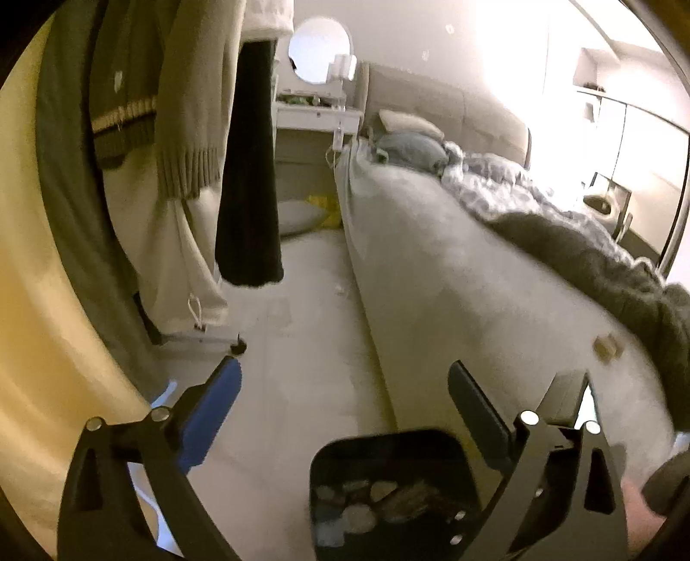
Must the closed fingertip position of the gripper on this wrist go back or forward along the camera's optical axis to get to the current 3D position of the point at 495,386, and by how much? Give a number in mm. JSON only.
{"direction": "forward", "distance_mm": 149}

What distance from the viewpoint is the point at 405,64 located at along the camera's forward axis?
4.384 feet

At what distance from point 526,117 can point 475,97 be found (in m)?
0.675

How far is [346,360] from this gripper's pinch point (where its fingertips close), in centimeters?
65.7

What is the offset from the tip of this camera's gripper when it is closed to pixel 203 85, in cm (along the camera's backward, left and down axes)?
(-3.8, 13.0, -22.1)

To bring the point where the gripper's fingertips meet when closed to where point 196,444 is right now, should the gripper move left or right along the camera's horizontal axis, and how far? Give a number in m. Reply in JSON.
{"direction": "left", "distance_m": 0.047}

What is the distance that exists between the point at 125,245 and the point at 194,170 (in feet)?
0.764

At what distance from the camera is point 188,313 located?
15.57 inches

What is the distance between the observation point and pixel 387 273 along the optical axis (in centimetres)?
68.0

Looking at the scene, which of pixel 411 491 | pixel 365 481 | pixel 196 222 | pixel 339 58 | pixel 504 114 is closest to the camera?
pixel 196 222

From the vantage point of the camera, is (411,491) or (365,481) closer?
(411,491)

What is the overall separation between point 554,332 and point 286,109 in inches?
60.77

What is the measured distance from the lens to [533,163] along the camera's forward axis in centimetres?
172.1

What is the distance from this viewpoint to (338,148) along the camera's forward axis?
4.571 ft

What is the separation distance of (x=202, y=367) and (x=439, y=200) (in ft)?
2.760

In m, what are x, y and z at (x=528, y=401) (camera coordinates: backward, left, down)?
(-0.232, -0.217, 0.134)

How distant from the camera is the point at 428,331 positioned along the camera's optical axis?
46.0 cm

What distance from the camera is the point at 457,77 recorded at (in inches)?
54.79

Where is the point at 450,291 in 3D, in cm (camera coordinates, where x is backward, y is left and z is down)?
(-42.5, -18.3, 1.0)

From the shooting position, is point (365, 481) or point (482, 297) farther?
point (365, 481)

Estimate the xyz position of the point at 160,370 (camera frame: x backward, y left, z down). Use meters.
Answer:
(-0.524, 0.456, 0.210)

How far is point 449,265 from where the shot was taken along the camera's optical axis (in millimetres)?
458

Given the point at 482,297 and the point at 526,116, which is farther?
the point at 526,116

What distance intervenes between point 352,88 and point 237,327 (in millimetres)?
1585

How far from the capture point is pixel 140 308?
451mm

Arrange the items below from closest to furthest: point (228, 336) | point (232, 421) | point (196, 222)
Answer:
1. point (196, 222)
2. point (232, 421)
3. point (228, 336)

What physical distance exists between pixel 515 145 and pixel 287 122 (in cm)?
176.2
